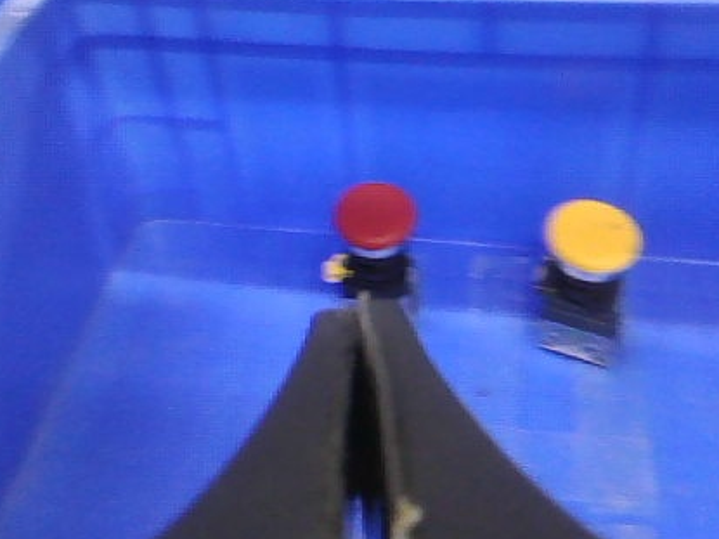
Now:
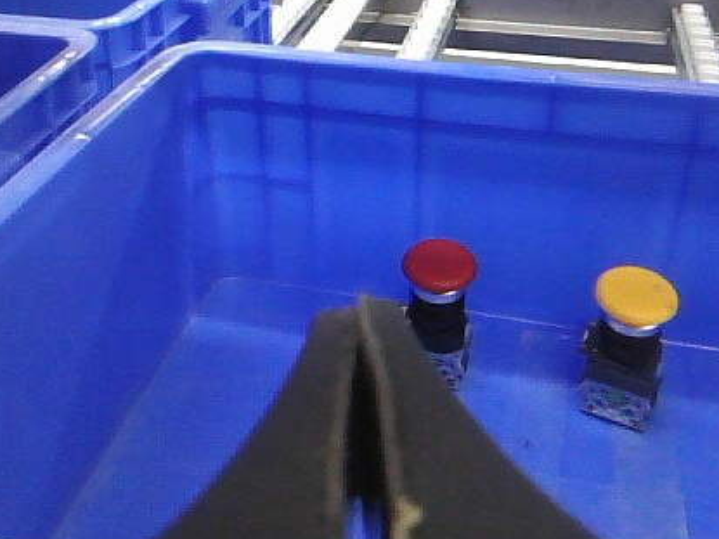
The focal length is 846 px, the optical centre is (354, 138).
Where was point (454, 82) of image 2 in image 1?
[373, 4]
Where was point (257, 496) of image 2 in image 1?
on the gripper
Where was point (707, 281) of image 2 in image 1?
[670, 195]
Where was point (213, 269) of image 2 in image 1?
[131, 217]
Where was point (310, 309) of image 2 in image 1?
[243, 252]
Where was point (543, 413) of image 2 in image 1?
[498, 353]
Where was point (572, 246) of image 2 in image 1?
[522, 169]
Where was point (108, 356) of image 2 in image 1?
[9, 356]
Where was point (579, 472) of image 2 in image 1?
[538, 420]
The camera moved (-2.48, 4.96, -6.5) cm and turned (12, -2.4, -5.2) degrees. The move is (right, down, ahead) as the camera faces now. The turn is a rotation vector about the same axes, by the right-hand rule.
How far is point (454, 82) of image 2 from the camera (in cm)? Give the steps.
Match in image 1: (373, 4)
Lens distortion: small
With the camera's turn undone = (373, 4) rotated by (-12, 2.4, 5.2) degrees = (412, 186)
Disparity in y = 186 - 82 = 104 px
Pixels from centre = 186 - 138 = 48 px
Depth = (focal length * move down - pixels from centre * move ahead) / disparity = (846 * 4.96 - 48 * (-6.5)) / 104 = (4196.16 - (-312)) / 104 = 4508.16 / 104 = 43.3 cm
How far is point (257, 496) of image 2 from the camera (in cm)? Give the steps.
Match in image 1: it moves with the camera, so can't triangulate
Depth: about 7.2 cm
